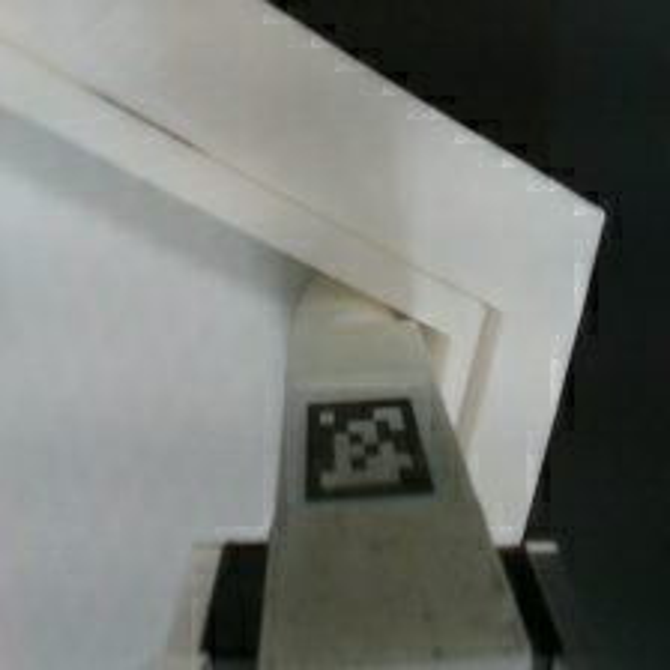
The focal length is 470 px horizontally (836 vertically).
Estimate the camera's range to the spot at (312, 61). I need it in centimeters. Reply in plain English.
The distance from the camera to the spot at (312, 61) is 9.9 centimeters.

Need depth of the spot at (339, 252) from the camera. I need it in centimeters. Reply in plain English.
The camera is separated from the spot at (339, 252) by 10.7 centimeters.

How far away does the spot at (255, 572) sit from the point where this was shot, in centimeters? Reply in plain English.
The camera is separated from the spot at (255, 572) by 7.4 centimeters.

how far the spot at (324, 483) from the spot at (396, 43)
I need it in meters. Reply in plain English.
The Euclidean distance from the spot at (324, 483) to the spot at (396, 43) measures 0.080 meters.

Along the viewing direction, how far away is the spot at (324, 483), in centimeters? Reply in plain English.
The distance from the camera to the spot at (324, 483) is 7.3 centimeters.

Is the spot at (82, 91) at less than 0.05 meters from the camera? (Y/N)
N

